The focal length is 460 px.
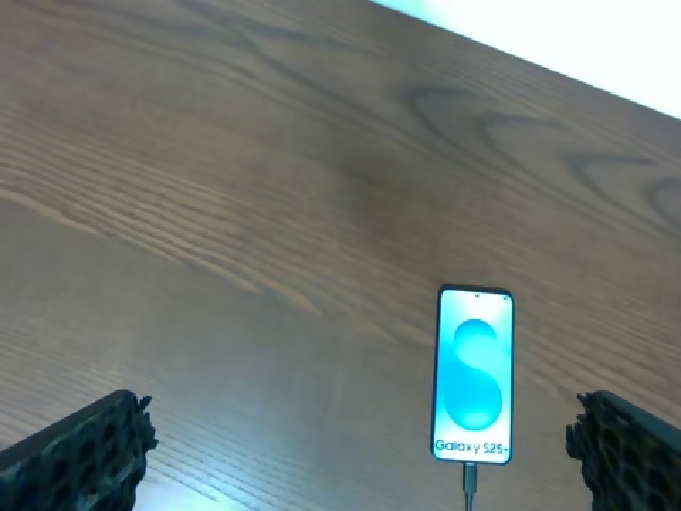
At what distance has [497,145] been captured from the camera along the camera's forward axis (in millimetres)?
491

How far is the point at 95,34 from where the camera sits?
0.488 m

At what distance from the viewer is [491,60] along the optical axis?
51.3cm

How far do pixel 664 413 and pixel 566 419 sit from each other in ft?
0.341

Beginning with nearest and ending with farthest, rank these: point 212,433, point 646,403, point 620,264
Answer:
point 212,433
point 646,403
point 620,264

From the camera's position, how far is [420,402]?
427 mm

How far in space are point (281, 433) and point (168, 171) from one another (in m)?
0.273

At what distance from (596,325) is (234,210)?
0.380 meters

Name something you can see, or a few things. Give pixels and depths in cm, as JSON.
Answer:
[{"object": "phone", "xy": [474, 376], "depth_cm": 42.7}, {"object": "desk", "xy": [185, 169], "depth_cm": 46.2}]

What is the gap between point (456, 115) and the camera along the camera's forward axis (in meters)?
0.495

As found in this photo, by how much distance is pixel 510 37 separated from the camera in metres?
0.499

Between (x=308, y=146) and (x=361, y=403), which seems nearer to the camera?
(x=361, y=403)

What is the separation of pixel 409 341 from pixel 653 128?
0.377m

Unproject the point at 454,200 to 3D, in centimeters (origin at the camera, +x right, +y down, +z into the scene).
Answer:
(11.8, -5.6, 47.3)

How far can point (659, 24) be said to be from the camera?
0.422m

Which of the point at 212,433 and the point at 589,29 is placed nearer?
the point at 212,433

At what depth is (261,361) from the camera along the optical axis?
42.7cm

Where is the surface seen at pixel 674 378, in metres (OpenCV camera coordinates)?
(0.338, 0.124, 0.448)
